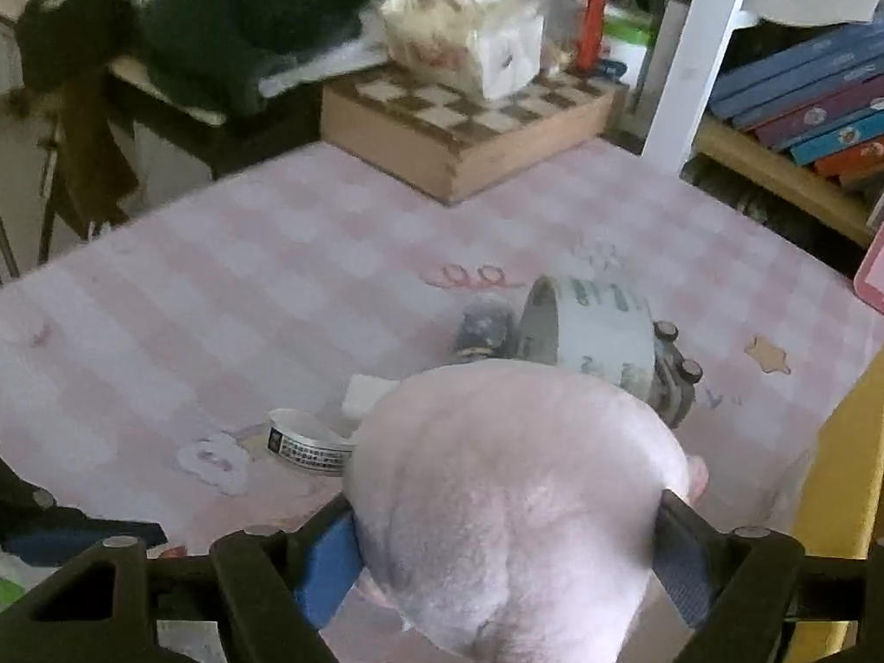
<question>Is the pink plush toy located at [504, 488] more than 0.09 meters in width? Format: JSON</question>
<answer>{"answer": false}</answer>
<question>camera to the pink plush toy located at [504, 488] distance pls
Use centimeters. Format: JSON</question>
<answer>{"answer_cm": 10.8}</answer>
